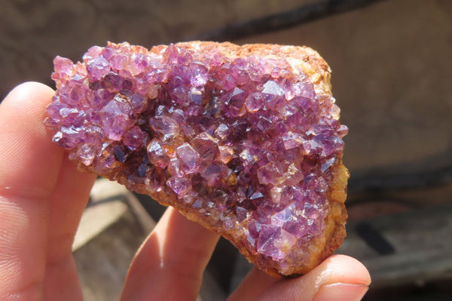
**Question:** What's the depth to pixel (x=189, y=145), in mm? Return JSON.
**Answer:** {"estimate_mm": 149}

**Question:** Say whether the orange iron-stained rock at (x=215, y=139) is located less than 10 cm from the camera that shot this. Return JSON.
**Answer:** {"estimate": false}

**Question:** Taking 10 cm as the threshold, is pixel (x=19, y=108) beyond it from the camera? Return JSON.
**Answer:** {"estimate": true}

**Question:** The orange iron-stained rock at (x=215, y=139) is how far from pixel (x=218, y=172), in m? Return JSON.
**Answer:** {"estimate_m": 0.008}

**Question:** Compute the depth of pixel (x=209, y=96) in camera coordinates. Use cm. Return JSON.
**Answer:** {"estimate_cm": 15.7}

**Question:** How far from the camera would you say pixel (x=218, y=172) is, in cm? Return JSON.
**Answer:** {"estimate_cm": 14.9}

